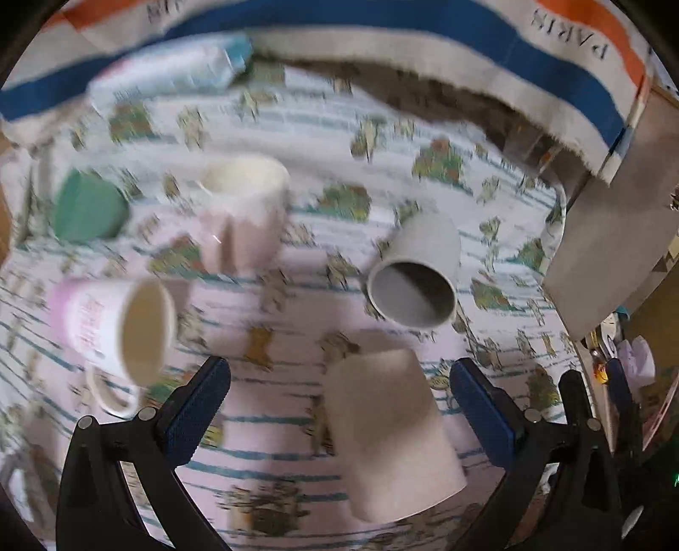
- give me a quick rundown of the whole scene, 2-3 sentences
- Several cups and mugs in green, pink, white, grey and beige are spread over a light cloth printed with small animals and greenery, some of them tipped on their sides. A white cloth with blue and orange stripes runs along the far edge. Two black gripper fingers with dark blue pads come in from the bottom of the view.
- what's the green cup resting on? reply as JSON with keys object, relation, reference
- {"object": "green cup", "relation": "on", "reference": "patterned cloth"}
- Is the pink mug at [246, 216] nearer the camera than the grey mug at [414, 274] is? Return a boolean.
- True
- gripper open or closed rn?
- Open, jaws spread apart
